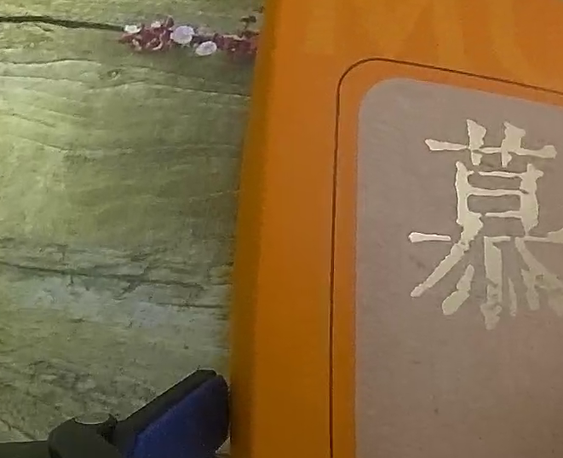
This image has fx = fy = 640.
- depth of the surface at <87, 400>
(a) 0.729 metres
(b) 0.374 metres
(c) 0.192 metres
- (c) 0.192 metres
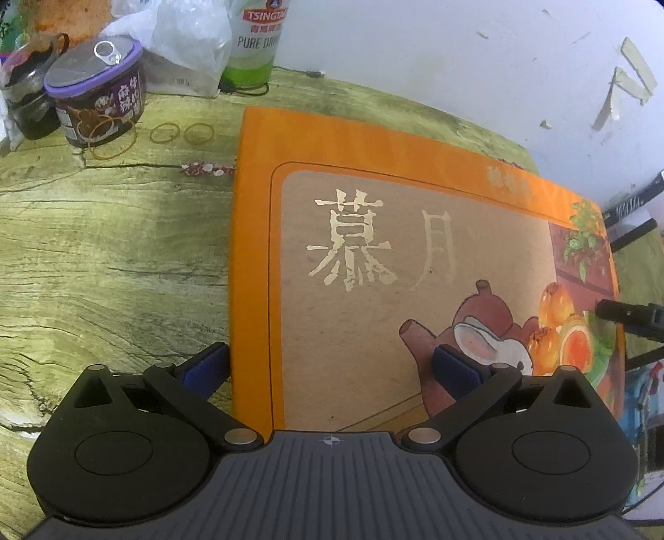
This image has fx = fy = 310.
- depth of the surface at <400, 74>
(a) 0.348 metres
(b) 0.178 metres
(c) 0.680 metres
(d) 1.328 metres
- (a) 0.348 metres
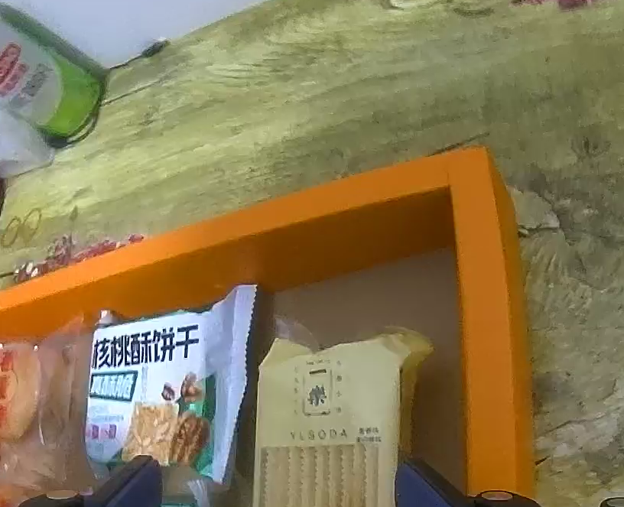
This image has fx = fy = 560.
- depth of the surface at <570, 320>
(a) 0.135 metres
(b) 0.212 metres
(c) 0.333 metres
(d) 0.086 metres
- (b) 0.212 metres
